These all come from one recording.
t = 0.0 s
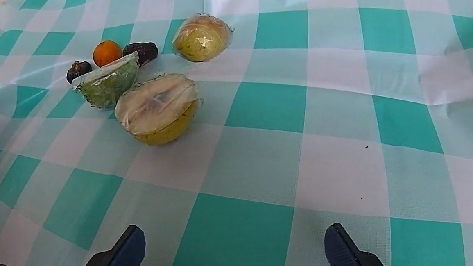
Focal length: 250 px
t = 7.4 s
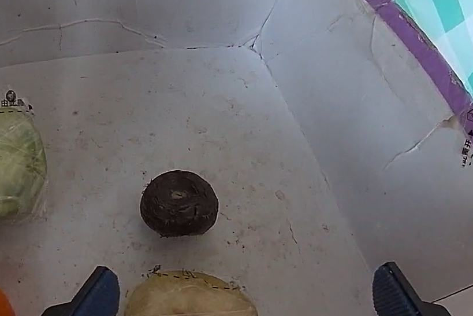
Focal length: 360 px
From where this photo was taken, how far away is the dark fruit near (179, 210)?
17 centimetres

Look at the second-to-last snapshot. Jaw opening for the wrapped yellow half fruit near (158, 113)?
6 centimetres

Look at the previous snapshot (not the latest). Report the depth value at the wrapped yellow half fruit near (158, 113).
16 centimetres

